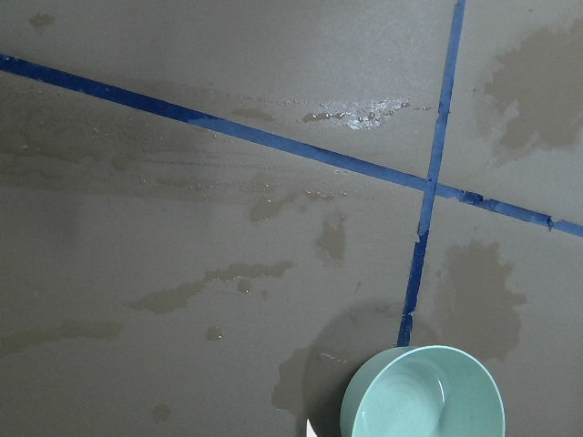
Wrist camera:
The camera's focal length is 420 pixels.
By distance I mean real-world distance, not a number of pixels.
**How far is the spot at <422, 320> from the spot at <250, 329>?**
13.6 cm.

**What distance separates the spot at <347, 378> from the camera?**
31.3 cm.

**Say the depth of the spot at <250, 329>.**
29.4 cm.

